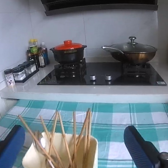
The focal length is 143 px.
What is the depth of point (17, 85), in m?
0.896
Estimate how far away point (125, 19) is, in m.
1.001
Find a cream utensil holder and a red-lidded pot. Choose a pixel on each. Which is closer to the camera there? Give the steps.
Cream utensil holder: at (66, 167), depth ≈ 35.8 cm
Red-lidded pot: at (69, 51), depth ≈ 87.2 cm
Compare the depths: 35.8 < 87.2
Closer to the camera: cream utensil holder
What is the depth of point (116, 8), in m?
0.918
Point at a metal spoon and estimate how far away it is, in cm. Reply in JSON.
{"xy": [43, 143], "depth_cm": 35.8}
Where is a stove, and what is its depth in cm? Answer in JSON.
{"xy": [101, 74], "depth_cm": 89.3}
